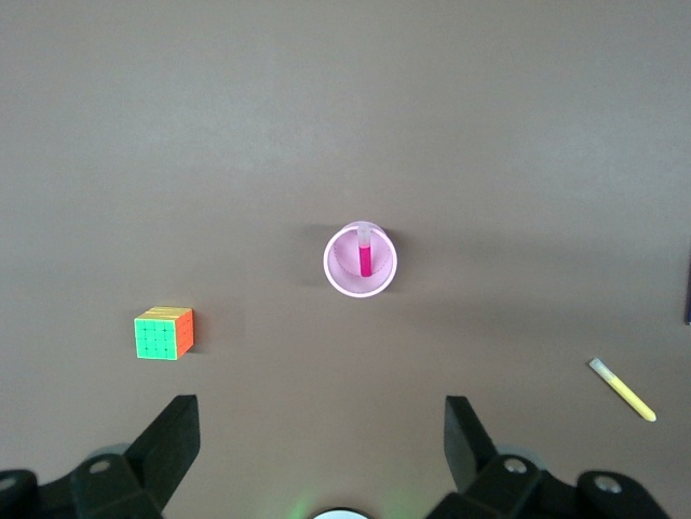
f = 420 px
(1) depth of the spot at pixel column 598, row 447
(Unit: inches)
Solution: 25.4 inches
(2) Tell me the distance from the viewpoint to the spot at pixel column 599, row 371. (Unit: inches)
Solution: 24.2 inches
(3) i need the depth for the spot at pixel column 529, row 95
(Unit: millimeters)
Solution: 556 millimeters
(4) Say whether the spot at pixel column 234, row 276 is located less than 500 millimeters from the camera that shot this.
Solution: no
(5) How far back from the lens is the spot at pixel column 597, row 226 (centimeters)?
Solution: 58.2 centimeters
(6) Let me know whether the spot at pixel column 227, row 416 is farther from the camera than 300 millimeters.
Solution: yes
